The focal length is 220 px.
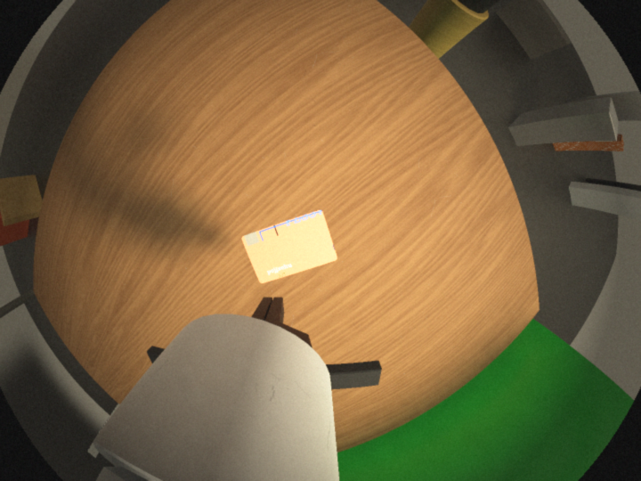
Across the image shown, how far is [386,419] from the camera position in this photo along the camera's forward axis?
12.04 inches

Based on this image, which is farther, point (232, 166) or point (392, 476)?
point (392, 476)

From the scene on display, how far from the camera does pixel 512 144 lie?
0.906 metres

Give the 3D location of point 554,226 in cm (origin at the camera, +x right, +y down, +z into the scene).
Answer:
(192.9, -11.4, 106.2)

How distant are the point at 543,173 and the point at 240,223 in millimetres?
1938

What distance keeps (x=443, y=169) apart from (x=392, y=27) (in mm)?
188

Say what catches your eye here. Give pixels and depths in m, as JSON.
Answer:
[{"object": "card", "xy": [290, 247], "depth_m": 0.217}]

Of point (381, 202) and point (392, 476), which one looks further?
point (392, 476)

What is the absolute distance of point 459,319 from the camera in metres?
0.256

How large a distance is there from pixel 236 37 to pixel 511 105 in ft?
5.383

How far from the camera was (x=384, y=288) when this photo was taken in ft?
0.770

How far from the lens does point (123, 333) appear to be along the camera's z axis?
9.34 inches

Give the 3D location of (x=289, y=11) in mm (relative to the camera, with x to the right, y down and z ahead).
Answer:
(-36, -267, 152)

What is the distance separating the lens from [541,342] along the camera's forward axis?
270mm

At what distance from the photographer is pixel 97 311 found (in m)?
0.226

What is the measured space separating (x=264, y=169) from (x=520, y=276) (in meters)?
0.405

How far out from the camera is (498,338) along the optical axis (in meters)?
0.278
